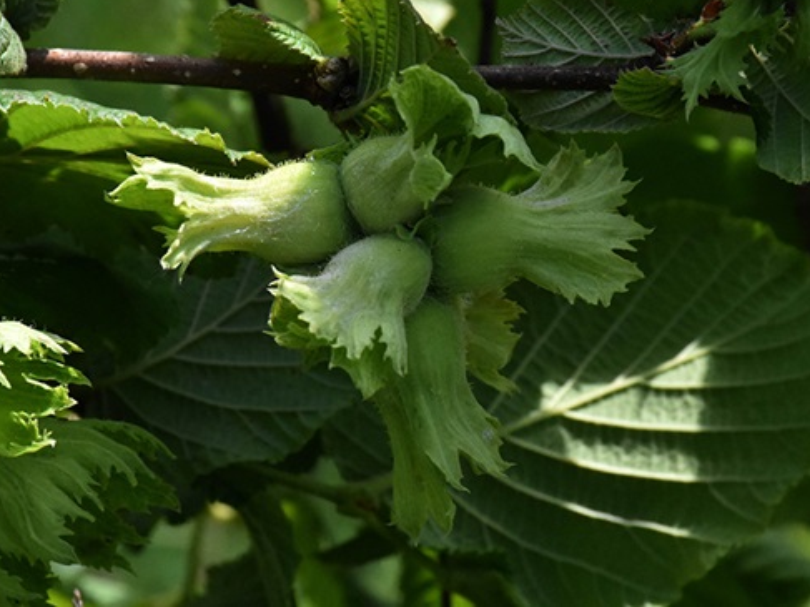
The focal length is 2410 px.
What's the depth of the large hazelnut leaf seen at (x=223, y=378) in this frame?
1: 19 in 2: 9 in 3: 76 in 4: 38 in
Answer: 1: 19 in
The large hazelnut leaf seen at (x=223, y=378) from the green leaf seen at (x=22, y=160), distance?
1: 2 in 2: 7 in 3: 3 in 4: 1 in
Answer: 3: 3 in
